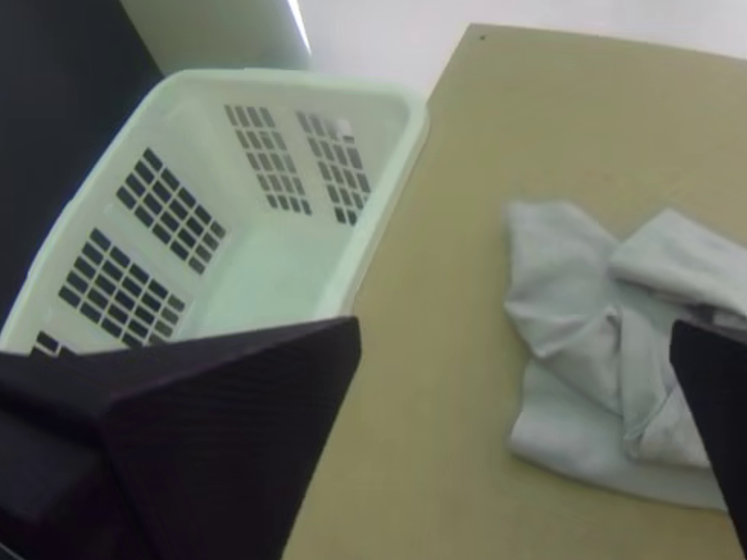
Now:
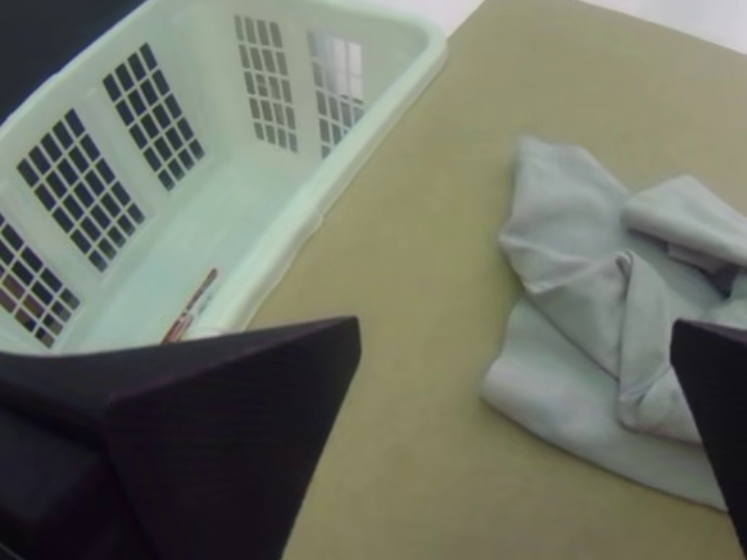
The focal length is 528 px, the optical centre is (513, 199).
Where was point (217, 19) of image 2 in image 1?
[209, 109]
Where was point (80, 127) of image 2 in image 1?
[106, 242]
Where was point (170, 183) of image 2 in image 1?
[200, 267]
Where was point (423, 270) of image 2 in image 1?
[444, 344]
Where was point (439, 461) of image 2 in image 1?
[483, 506]
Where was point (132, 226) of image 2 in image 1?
[175, 315]
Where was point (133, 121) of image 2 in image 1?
[153, 221]
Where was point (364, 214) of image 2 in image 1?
[384, 299]
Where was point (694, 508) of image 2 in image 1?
[699, 513]
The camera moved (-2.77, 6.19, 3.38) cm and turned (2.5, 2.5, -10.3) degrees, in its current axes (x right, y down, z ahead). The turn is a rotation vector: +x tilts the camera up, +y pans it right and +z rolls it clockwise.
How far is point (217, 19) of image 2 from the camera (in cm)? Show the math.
Match in image 1: (209, 109)
Lens distortion: too large to triangulate
Estimated depth ≈ 54.9 cm
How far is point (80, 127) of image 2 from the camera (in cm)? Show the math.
Match in image 1: (106, 242)
Lens distortion: too large to triangulate
Estimated depth ≈ 44.9 cm
